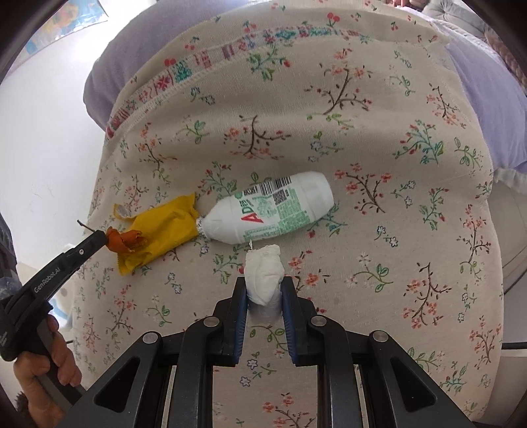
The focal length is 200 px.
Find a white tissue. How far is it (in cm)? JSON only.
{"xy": [264, 271], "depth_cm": 11.4}
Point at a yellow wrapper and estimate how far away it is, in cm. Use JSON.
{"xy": [167, 226], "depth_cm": 19.3}
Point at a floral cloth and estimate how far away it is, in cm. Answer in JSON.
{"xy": [350, 91], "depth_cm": 12.7}
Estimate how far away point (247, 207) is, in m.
0.164
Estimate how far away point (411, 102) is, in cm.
12.0
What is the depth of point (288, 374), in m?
0.131
